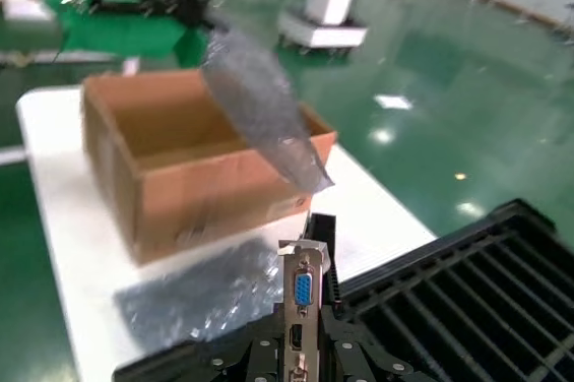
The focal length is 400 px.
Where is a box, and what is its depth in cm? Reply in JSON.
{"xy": [182, 182], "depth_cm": 48.6}
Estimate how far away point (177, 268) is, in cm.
54.9
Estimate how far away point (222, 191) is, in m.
0.540
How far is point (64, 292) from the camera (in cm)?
48.7
